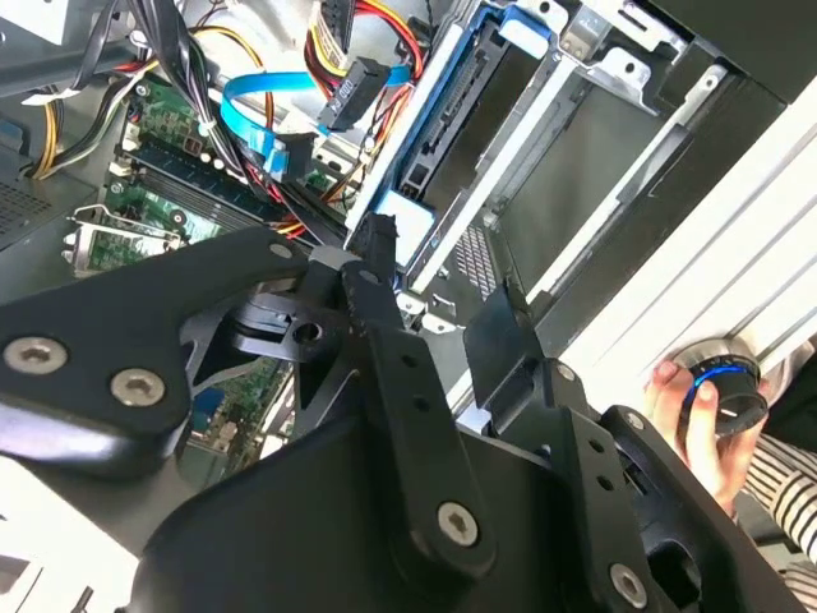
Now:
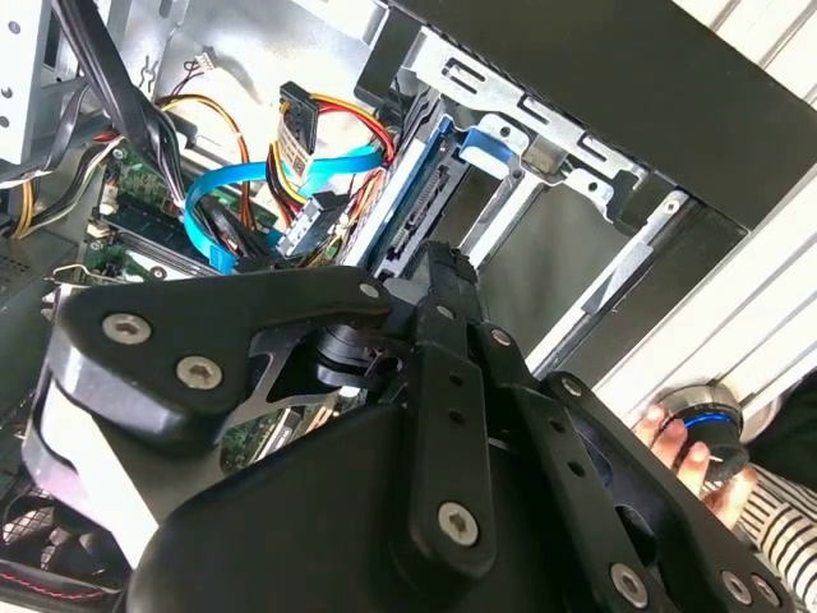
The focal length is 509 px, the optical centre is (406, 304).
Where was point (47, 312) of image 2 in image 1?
[68, 254]
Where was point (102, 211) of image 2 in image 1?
[125, 147]
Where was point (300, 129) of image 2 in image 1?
[336, 24]
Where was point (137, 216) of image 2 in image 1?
[159, 154]
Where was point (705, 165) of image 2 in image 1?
[747, 31]
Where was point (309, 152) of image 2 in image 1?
[344, 51]
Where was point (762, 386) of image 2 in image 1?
[778, 341]
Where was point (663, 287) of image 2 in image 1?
[699, 169]
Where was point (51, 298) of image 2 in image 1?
[72, 239]
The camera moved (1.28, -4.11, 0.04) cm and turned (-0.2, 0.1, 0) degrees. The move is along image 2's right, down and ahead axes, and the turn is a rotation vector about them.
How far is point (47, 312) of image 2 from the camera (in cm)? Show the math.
In image 1: (68, 254)
Lens distortion: small
With the camera's turn undone = (68, 254) rotated by (0.2, -0.1, 0) degrees = (67, 252)
Shift in y = 252 − 312 = -60 px
Pixels from centre = 252 − 304 = -52 px
Depth = (focal length × move down − pixels from centre × move ahead) ÷ shift = (509 × (-4.11) − (-52) × 0.04) ÷ (-60) = (-2091.99 − (-2.08)) ÷ (-60) = -2089.91 ÷ (-60) = 34.8 cm
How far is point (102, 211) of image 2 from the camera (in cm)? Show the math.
In image 1: (125, 147)
Lens distortion: small
With the camera's turn undone = (125, 147) rotated by (0.2, -0.1, 0) degrees = (124, 145)
Shift in y = 145 − 211 = -66 px
Pixels from centre = 145 − 304 = -159 px
Depth = (focal length × move down − pixels from centre × move ahead) ÷ shift = (509 × (-4.11) − (-159) × 0.04) ÷ (-66) = (-2091.99 − (-6.36)) ÷ (-66) = -2085.63 ÷ (-66) = 31.6 cm
